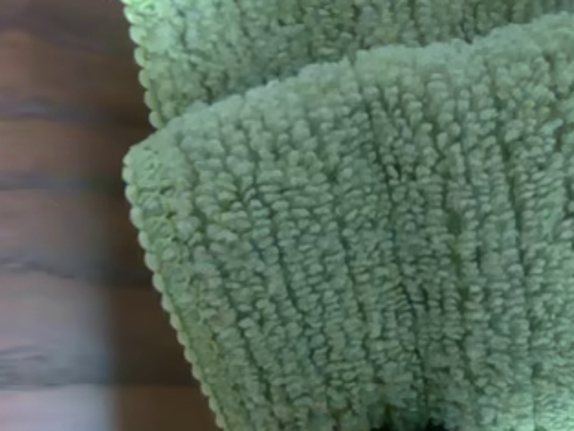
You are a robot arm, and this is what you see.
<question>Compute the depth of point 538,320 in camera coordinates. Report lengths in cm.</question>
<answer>7.7 cm</answer>
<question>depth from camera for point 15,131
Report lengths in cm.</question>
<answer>9.2 cm</answer>
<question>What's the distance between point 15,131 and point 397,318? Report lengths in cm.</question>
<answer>5.9 cm</answer>
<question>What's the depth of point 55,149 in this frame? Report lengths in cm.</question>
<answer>9.2 cm</answer>
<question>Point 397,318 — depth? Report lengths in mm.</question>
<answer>80 mm</answer>
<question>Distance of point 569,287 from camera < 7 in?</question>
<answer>yes</answer>
